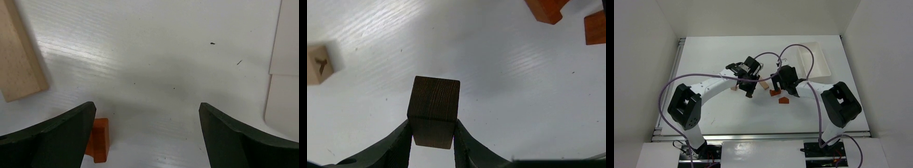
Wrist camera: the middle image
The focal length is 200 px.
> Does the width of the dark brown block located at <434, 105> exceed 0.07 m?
Nope
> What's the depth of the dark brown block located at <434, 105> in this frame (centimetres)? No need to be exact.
12 cm
